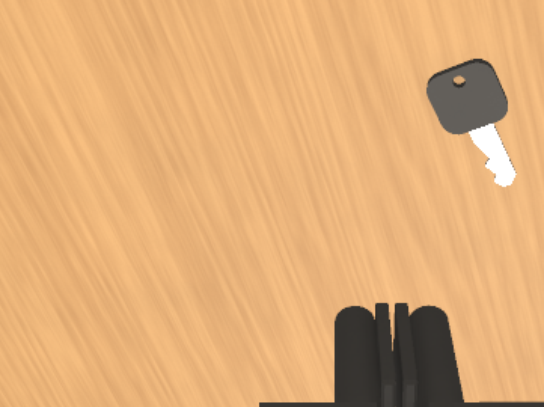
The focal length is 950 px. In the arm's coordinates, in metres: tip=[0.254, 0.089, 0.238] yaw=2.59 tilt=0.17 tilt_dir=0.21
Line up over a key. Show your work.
Key: pixel (473, 110)
Where the gripper would land: (426, 7)
Gap right in the image ≈ 0.016 m
Gap up in the image ≈ -0.032 m
Image right, in the arm's axes = (cos(yaw), sin(yaw)) = (cos(2.59), sin(2.59)) = (-0.852, 0.524)
Image up, in the arm's axes = (-sin(yaw), cos(yaw)) = (-0.524, -0.852)
Move = gap right * image right + gap up * image up = 0.016 * (-0.852, 0.524) + (-0.032) * (-0.524, -0.852) = (0.003, 0.036) m
Goal = tip + move = (0.254, 0.089) + (0.003, 0.036) = (0.257, 0.125) m
Length of the move = sqrt(0.003^2 + 0.036^2) = 0.036 m
Lined up before the move (within 0.02 m)? 0.036 >= 0.02, so no
